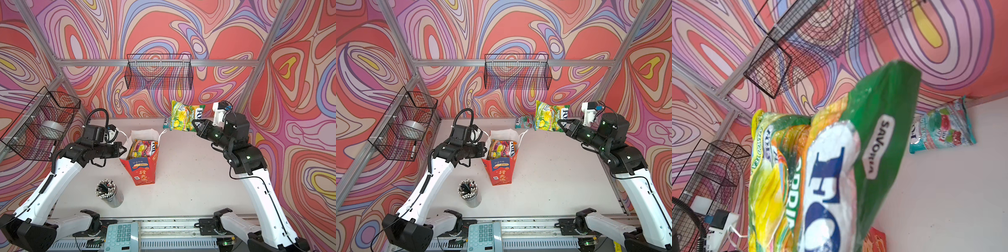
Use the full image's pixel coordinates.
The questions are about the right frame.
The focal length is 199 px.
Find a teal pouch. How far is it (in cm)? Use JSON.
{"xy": [942, 128], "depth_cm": 51.5}
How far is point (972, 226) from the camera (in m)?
0.402
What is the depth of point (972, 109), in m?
0.520
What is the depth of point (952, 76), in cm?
52.3
